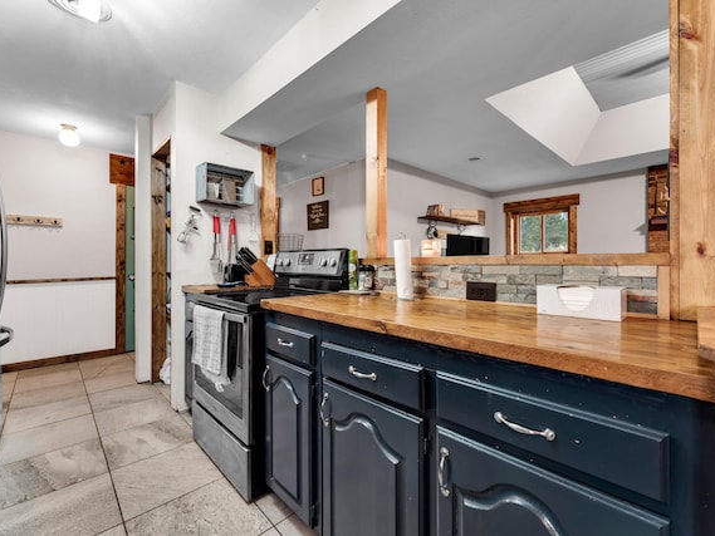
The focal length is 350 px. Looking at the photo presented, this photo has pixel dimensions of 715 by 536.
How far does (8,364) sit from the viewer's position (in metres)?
3.21

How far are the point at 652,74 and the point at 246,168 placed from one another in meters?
2.88

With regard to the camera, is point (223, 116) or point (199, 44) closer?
point (199, 44)

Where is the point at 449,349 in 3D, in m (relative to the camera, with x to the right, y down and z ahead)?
(0.22, 0.20, 0.84)

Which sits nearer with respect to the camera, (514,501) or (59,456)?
(514,501)

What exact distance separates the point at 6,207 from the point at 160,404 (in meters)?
2.47

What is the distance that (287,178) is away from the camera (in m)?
4.71

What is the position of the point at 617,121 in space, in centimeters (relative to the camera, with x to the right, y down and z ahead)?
(214, -121, 284)

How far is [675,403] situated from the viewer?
54cm

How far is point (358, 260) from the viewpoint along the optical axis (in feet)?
6.65

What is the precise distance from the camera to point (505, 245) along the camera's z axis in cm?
479

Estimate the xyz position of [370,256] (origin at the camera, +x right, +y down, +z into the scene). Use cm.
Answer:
(7, -6, 192)

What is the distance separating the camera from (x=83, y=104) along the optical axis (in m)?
2.73

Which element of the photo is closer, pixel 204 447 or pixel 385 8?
pixel 385 8

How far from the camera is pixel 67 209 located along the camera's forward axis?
3536 mm

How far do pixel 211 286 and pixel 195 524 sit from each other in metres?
1.38

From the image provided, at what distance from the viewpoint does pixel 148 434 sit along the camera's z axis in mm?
2121

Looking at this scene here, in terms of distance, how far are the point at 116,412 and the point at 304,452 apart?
1929mm

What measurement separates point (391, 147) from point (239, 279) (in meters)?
1.96

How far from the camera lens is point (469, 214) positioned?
4.55 meters

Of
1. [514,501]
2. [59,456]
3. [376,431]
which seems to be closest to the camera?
[514,501]

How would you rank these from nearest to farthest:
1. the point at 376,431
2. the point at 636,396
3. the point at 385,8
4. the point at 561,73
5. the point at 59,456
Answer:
the point at 636,396 → the point at 376,431 → the point at 385,8 → the point at 59,456 → the point at 561,73

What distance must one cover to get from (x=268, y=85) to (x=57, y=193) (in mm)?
2938
